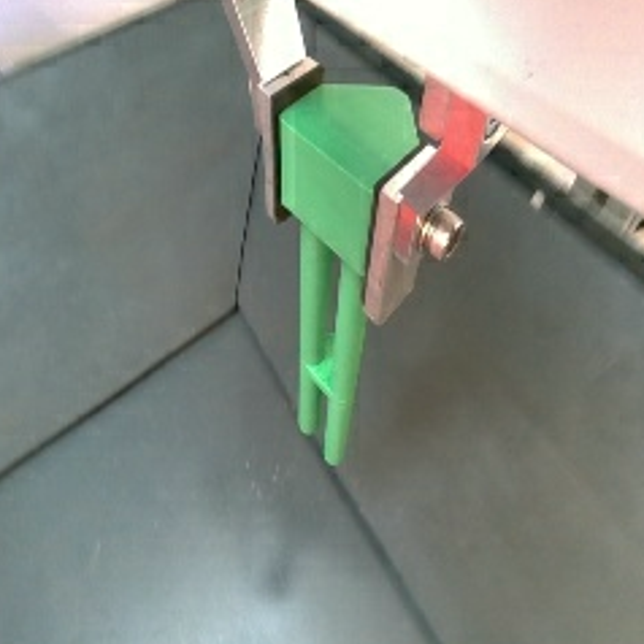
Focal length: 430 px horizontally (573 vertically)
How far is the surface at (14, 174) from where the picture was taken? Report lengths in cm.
32.7 centimeters
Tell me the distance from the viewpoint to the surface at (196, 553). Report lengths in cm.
31.0 centimeters
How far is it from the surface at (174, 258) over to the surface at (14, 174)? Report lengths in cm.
13.1 centimeters
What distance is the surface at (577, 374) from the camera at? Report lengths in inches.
9.4 inches
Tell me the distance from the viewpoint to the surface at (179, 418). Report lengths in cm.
36.4 centimeters
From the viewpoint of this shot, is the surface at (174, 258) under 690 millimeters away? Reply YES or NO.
YES
